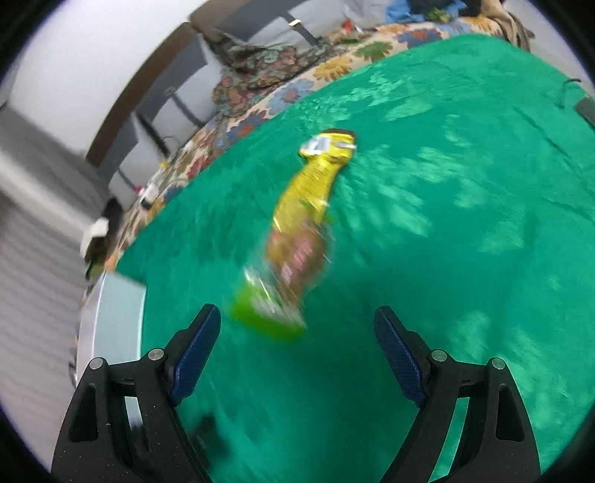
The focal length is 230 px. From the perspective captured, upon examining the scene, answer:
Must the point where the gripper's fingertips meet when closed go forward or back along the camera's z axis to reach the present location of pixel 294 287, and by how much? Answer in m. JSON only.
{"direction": "forward", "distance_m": 0.049}

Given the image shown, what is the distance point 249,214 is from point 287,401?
22.1 cm

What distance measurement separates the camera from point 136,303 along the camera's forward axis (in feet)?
1.219

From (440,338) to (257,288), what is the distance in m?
0.136

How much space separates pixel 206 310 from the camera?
0.103 meters

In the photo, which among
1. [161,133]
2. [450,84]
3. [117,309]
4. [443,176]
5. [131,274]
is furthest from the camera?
[161,133]

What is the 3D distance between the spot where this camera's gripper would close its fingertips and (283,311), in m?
0.046

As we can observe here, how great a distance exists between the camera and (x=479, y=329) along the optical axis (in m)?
0.105

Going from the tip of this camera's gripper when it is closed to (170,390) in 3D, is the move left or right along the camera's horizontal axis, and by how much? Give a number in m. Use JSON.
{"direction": "left", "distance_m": 0.041}

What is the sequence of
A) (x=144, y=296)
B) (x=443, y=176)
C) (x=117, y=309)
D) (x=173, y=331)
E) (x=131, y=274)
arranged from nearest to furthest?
(x=443, y=176) < (x=173, y=331) < (x=117, y=309) < (x=144, y=296) < (x=131, y=274)

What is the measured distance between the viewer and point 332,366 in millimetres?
154

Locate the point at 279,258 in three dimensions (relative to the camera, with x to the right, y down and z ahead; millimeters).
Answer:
(-12, 10, 180)

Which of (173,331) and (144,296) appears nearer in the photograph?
(173,331)

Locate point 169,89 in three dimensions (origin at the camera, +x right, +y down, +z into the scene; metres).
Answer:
(-0.644, -0.804, 0.846)

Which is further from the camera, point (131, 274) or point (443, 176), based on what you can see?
point (131, 274)

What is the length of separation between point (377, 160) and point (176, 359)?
0.757 feet

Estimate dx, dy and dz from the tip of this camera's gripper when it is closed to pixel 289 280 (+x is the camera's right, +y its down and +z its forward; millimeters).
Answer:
(-5, -10, 46)

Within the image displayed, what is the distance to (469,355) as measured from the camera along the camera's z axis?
10.2 centimetres

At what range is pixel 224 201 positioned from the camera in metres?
0.347

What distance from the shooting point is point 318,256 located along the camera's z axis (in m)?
0.190

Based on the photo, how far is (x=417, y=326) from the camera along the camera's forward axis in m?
0.132

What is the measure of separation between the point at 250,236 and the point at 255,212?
0.113ft

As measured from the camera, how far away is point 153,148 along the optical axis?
3.626ft

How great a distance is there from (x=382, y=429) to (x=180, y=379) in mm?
137

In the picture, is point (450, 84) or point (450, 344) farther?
point (450, 84)

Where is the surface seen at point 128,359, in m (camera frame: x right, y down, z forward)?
(-0.301, 0.206, 0.299)
